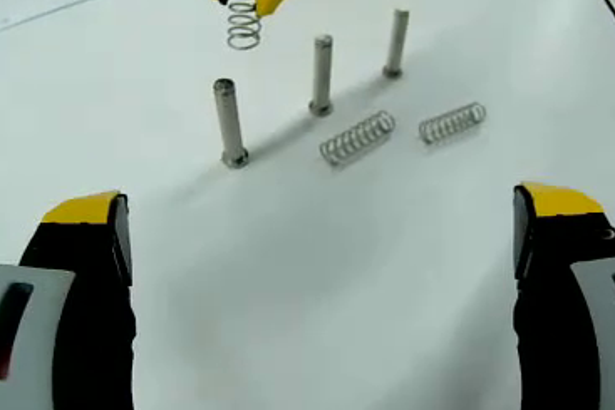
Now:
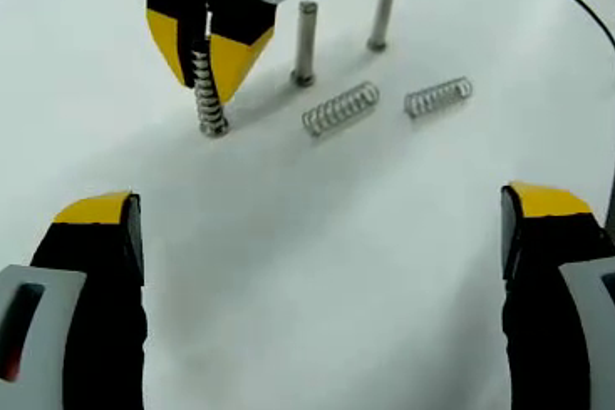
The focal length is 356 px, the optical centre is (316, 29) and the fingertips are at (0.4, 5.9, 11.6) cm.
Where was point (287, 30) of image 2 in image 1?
[304, 61]
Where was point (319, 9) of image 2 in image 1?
[334, 42]
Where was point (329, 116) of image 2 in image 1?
[346, 145]
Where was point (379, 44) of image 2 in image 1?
[394, 71]
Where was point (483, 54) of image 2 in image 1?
[497, 74]
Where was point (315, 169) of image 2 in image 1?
[332, 196]
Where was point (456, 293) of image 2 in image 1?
[470, 308]
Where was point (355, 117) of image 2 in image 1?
[371, 145]
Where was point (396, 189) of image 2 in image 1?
[410, 214]
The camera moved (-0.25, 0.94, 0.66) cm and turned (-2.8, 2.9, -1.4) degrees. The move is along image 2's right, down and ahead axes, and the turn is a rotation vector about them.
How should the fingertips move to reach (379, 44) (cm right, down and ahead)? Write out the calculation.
Same point in image 1: (394, 71)
Lens distortion: too large to triangulate
Depth ~ 28.9 cm
Right of the camera = (x - centre x) * depth / focal length = (379 - 316) * 28.9 / 356 = 5.1 cm
Down from the camera = (y - centre y) * depth / focal length = (44 - 29) * 28.9 / 356 = 1.2 cm
From the fingertips = (right, down, depth) - fingertips = (5.1, 1.2, 28.9) - (0.4, 5.9, 11.6) = (4.7, -4.7, 17.3) cm
Is that point where the fingertips would close? no
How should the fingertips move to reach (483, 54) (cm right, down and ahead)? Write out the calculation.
Same point in image 1: (497, 74)
Lens distortion: too large to triangulate
Depth ~ 29.9 cm
Right of the camera ~ 15.3 cm
Down from the camera ~ 2.2 cm
From the fingertips = (right, down, depth) - fingertips = (15.3, 2.2, 29.9) - (0.4, 5.9, 11.6) = (14.9, -3.7, 18.3) cm
Is that point where the fingertips would close? no
